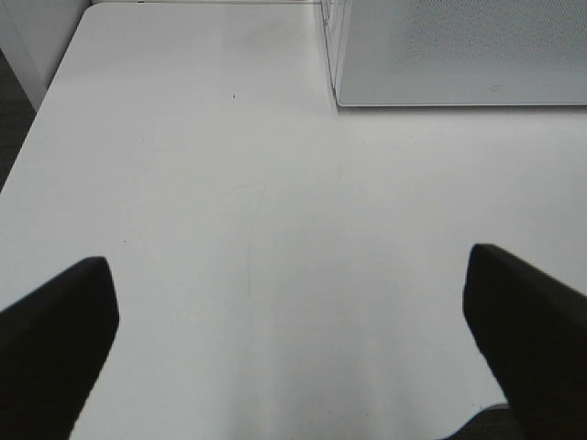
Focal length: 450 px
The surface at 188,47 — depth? It's about 25.2 inches away.
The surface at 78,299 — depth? It's about 4.1 inches away.
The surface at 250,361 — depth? It's about 14.4 inches away.
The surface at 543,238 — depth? It's about 17.5 inches away.
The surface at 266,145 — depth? It's about 20.5 inches away.
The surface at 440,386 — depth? It's about 14.0 inches away.
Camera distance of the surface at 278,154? 20.1 inches from the camera.
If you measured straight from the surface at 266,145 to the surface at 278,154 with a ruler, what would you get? The distance is about 0.8 inches.
